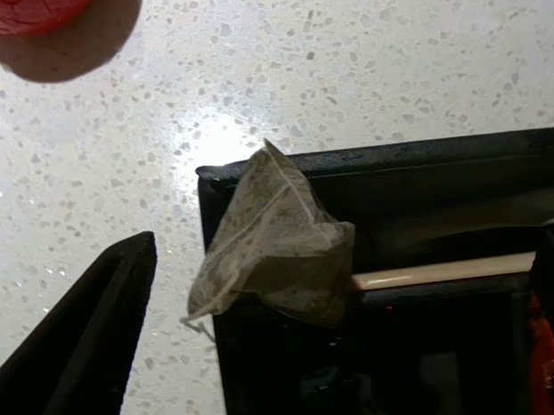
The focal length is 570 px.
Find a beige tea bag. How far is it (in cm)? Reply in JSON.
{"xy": [272, 255], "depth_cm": 12.6}
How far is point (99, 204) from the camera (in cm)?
23.7
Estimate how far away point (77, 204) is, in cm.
23.6
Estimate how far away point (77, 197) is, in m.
0.236
